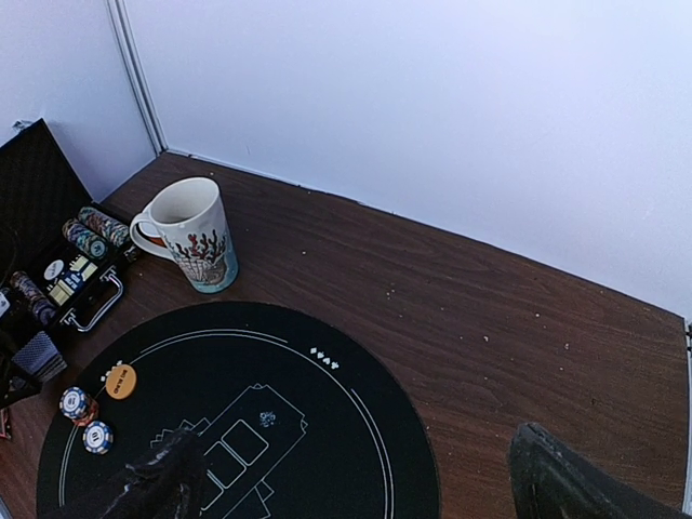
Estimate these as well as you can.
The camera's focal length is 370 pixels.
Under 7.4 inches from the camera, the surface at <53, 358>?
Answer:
no
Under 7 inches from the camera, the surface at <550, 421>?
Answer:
no
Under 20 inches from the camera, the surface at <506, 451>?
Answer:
yes
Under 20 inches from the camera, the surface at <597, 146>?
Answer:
yes
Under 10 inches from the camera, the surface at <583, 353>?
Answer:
no
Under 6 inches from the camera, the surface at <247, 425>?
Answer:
no
